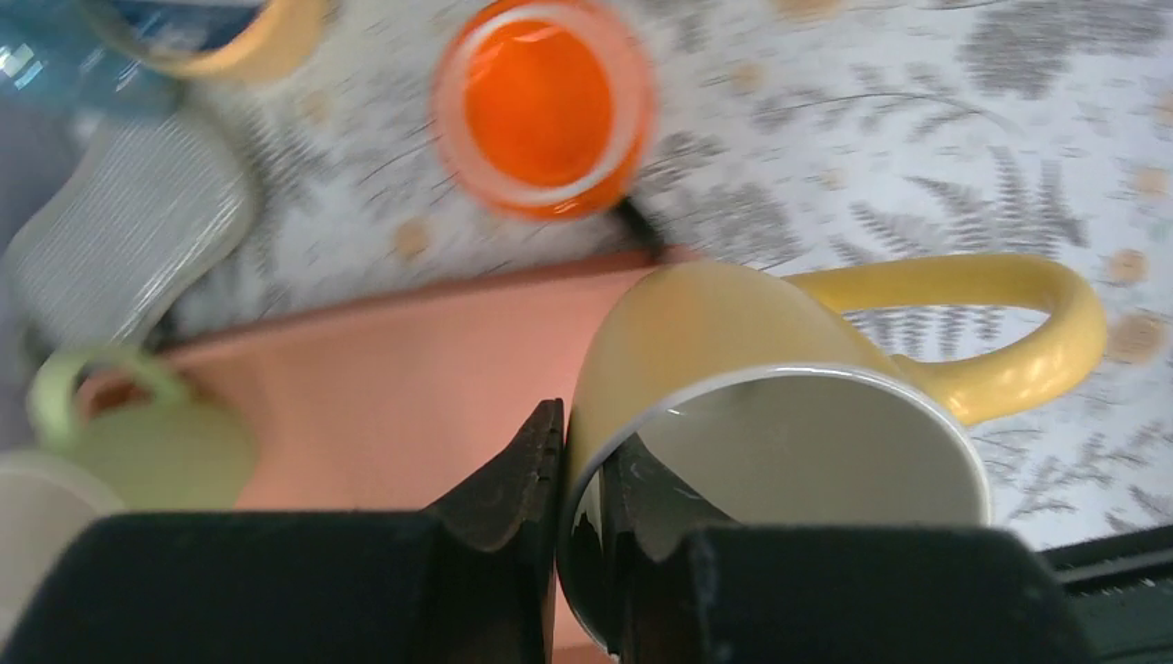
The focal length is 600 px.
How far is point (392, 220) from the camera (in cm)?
31.5
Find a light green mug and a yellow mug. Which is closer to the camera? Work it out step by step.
Light green mug: at (165, 448), depth ≈ 27.1 cm
Yellow mug: at (804, 425), depth ≈ 15.9 cm
Compare the depths: 15.9 < 27.1
Closer: yellow mug
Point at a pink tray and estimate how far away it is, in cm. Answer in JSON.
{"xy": [385, 388], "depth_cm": 32.1}
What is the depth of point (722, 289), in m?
0.132
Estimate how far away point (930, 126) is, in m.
0.293
